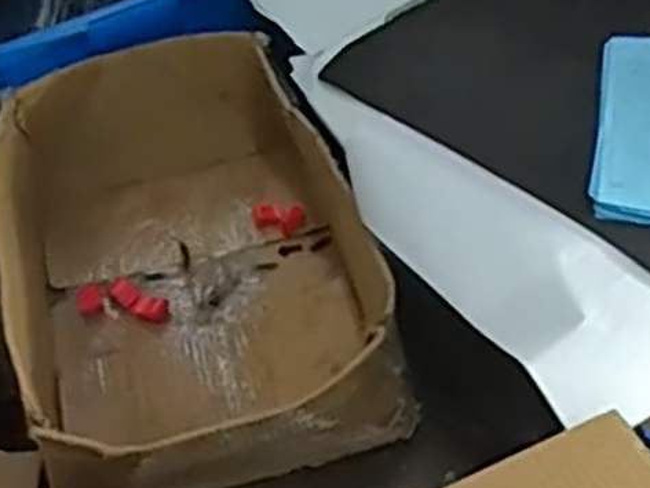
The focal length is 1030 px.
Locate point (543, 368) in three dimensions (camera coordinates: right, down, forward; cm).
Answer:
(13.2, 7.5, 62.7)

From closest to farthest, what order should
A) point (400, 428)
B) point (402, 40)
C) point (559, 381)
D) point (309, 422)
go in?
point (559, 381) → point (309, 422) → point (400, 428) → point (402, 40)

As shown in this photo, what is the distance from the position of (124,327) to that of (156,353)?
50mm

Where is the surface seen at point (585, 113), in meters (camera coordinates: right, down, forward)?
(0.204, -0.102, 0.811)

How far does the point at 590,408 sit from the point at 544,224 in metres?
0.146

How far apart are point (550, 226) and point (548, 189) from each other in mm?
109

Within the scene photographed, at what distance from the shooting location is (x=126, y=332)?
2.945ft

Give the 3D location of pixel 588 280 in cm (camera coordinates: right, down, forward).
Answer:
(17.0, 2.3, 66.7)

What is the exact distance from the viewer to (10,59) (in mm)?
988

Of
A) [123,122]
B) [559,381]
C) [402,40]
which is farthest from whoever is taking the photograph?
[123,122]

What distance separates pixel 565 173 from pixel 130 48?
449 millimetres

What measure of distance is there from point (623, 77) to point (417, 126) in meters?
0.162

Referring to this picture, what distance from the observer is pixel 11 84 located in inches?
38.14

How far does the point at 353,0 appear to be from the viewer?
957 millimetres

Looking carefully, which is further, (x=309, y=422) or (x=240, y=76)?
(x=240, y=76)

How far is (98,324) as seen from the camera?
35.71 inches

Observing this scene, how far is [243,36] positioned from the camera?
1.038 metres

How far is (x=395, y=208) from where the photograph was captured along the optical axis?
76.3 centimetres

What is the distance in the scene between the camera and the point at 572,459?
572mm

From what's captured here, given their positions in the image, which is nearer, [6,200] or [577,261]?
[577,261]

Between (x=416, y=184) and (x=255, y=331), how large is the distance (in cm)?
20.0

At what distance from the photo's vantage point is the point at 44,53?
992 mm

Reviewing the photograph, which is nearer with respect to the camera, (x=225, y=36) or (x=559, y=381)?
(x=559, y=381)
